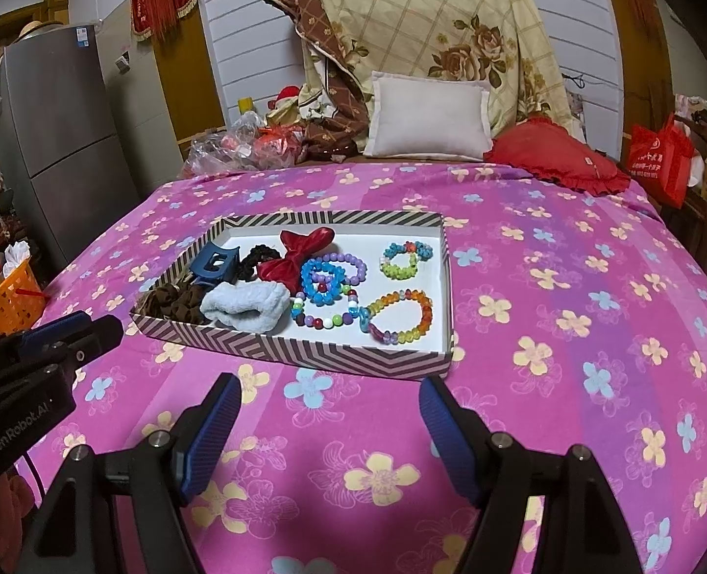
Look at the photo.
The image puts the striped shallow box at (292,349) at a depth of 225 millimeters.
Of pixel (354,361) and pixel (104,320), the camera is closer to pixel (104,320).
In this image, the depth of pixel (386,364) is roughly 212 millimeters.
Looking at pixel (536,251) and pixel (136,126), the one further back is pixel (136,126).
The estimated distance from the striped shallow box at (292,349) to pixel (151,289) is 215 millimeters.
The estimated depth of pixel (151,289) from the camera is 302 millimeters.
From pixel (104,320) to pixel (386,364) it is 186 millimeters.
